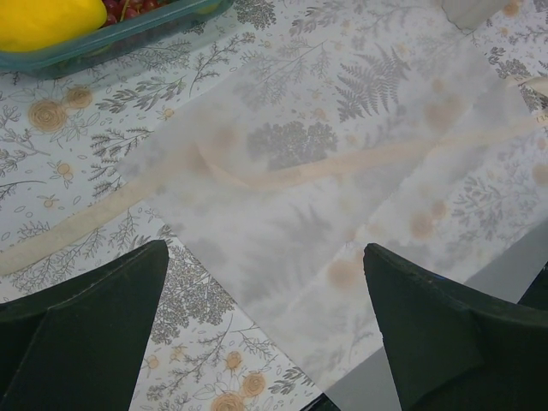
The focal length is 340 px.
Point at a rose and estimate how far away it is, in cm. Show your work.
Position in the image: (46, 113)
Opposite edges: (29, 120), (64, 111)
Size in the image = sqrt((64 - 29)^2 + (120 - 111)^2) = 36 px
Physical size ≈ 3.9 cm
Depth = focal length * physical size / size in the image = 340 * 3.9 / 36 = 36.8 cm
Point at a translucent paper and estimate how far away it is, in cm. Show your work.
Position in the image: (278, 188)
Opposite edges: (260, 56), (427, 267)
Size in the image = sqrt((427 - 260)^2 + (267 - 56)^2) = 269 px
Physical size ≈ 38.1 cm
Depth = focal length * physical size / size in the image = 340 * 38.1 / 269 = 48.2 cm
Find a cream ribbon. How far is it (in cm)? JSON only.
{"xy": [35, 248], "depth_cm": 36.7}
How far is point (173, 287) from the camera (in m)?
0.40
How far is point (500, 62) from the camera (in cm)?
56.4
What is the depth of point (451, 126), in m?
0.52
